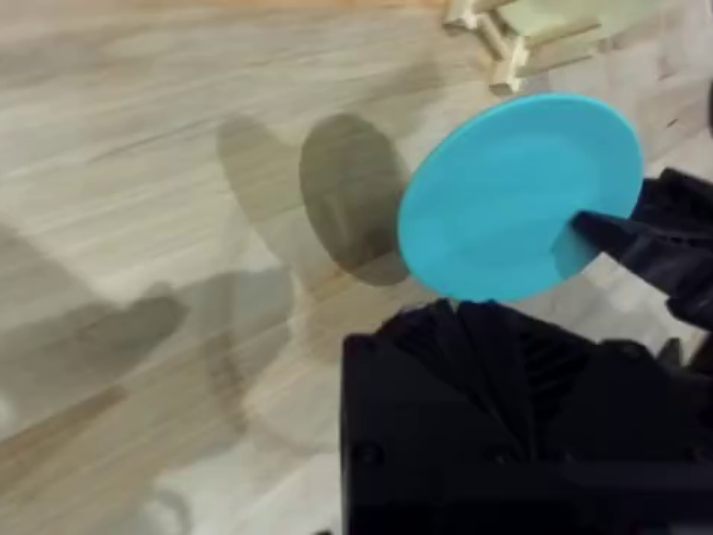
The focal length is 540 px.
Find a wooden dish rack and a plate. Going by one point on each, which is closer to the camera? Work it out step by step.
Wooden dish rack: at (522, 27), depth ~ 40.1 cm
Plate: at (522, 193), depth ~ 25.1 cm
Compare the depths: 25.1 < 40.1
Closer to the camera: plate
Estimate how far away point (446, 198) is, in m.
0.243
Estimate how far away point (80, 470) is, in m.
0.223
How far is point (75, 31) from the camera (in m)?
0.210
